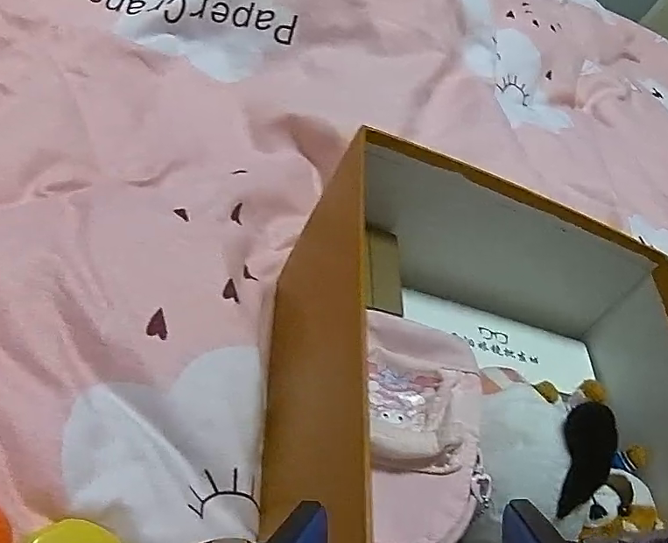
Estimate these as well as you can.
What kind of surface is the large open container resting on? It is resting on soft, printed fabric that looks like bedding.
is the spot located at [527, 450] closer than 60 centimetres to the camera
Return a boolean. True
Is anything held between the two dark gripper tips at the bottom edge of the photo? No, the gripper tips are apart and don't appear to be holding anything.
When you look at this photo, can you tell me which of the two, the pink quilt located at [20, 170] or the pink pouch located at [414, 424], is positioned farther away from the camera that took it? The pink quilt
Compute the norm of the vector from the spot located at [527, 450] to the pink pouch located at [414, 424]. Roughly is fine. Say it as you would aloud. Five centimetres
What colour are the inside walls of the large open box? The inside walls are white or pale grey.
